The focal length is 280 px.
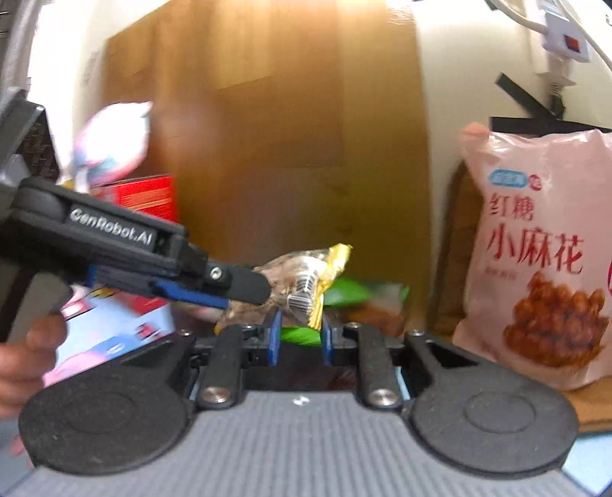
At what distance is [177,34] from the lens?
0.347 meters

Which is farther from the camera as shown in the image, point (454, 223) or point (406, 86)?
point (454, 223)

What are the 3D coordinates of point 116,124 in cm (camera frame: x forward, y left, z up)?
(35.6, 31.2, 20.9)

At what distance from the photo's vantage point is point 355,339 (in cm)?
10.0

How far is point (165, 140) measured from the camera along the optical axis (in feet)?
1.391

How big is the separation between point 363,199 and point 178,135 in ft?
1.050

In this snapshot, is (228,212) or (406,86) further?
(228,212)

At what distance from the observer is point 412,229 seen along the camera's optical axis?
0.297 m

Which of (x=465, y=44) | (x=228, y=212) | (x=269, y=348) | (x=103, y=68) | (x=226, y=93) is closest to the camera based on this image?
(x=269, y=348)

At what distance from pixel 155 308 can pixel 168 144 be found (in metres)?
0.272

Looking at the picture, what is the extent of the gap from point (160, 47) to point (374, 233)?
499 millimetres

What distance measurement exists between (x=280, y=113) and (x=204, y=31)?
0.728 ft

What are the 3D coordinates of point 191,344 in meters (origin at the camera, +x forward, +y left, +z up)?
(0.081, 0.037, -0.029)

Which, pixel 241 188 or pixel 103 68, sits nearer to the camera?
pixel 241 188

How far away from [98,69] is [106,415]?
83.8 centimetres

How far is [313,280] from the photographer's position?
14.9 cm

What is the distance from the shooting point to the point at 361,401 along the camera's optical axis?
0.060 m

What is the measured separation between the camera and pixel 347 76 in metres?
0.256

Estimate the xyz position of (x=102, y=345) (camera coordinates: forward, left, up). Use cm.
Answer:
(28.8, 26.9, -12.4)

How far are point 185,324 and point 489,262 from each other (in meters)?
0.268

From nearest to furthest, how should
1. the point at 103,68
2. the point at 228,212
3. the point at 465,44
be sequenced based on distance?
the point at 465,44, the point at 228,212, the point at 103,68

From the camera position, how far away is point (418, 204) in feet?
0.919

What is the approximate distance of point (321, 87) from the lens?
0.273 m
